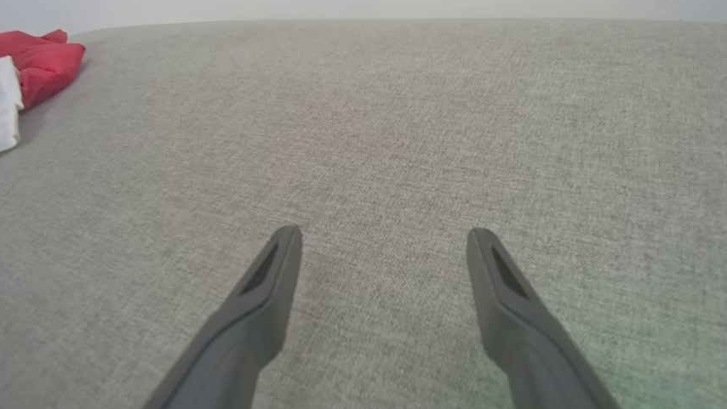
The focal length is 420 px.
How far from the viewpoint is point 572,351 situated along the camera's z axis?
0.073 meters

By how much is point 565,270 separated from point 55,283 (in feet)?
0.553

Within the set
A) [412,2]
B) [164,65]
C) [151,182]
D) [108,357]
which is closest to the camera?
[108,357]

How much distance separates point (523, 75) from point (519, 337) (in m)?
0.148

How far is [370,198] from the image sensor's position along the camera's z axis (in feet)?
0.490

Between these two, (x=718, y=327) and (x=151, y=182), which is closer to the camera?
(x=718, y=327)

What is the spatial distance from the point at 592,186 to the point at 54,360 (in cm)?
17.5

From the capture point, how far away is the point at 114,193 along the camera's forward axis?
185 millimetres

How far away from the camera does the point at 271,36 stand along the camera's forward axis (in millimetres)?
298

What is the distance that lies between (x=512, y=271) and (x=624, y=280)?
4.1 cm

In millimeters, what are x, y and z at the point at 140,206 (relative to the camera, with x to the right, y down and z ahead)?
(-90, 1, 174)

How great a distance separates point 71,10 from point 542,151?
0.910 m

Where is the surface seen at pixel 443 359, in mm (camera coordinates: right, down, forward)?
(20, 38, 105)

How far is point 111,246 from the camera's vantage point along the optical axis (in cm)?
16.0

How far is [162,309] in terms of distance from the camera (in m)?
0.134

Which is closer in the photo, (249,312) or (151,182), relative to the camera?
(249,312)

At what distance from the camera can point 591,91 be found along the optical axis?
171 mm

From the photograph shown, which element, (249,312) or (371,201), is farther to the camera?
(371,201)

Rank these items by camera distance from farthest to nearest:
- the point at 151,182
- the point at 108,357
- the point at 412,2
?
the point at 412,2, the point at 151,182, the point at 108,357

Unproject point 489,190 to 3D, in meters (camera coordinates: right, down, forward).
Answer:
(0.042, -0.005, 0.140)

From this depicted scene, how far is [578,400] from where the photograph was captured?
6.6 cm

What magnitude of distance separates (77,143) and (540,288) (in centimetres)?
24.0

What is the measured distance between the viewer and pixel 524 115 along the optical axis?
6.58 inches
